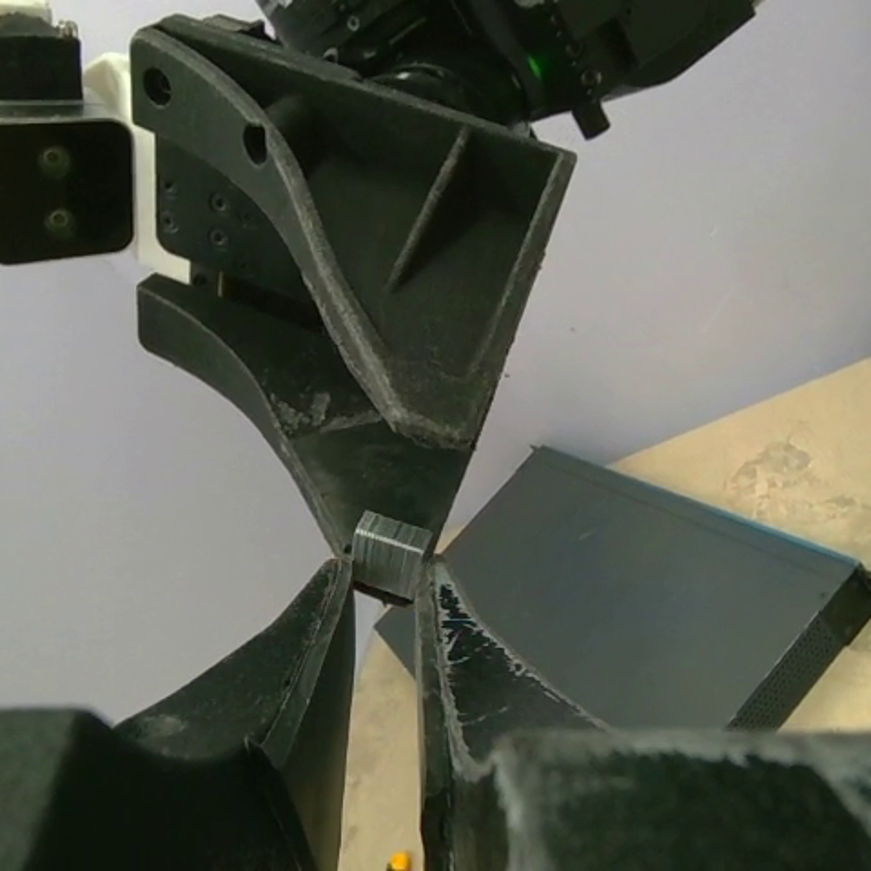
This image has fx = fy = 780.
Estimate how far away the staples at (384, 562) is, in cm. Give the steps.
True size ≈ 1.4 cm
Endpoints: (374, 595), (399, 521)
Size in the image = √((399 − 374)² + (595 − 521)²) = 78 px
Depth = focal length × true size ÷ size in the image = 780 × 1.4 ÷ 78 = 14.0 cm
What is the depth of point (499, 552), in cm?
82.6
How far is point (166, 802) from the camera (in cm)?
4.5
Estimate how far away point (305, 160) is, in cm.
16.4
